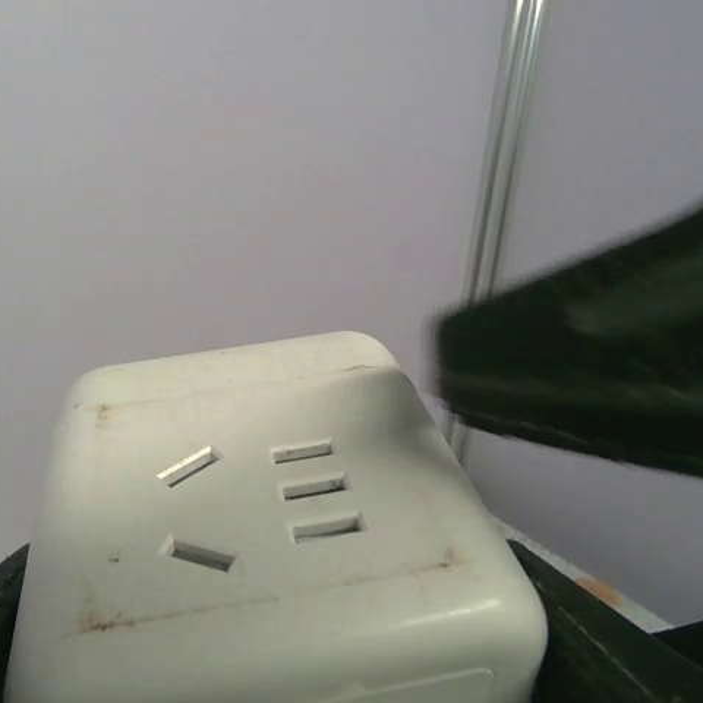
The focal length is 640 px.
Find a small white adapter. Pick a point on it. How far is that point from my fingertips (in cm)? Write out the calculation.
Where the fingertips would meet: at (274, 579), depth: about 9.5 cm
Small white adapter: at (274, 564), depth: about 6.7 cm
Forward = object depth - fingertip depth = 6.7 - 9.5 = -2.8 cm
Right of the fingertips: about 0.0 cm
Down from the fingertips: about -1.2 cm
Distance = sqrt(forward^2 + right^2 + down^2) = sqrt((-2.8)^2 + 0.0^2 + (-1.2)^2) = 3.0 cm
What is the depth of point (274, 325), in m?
0.66
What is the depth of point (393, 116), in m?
0.65
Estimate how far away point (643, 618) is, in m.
0.59
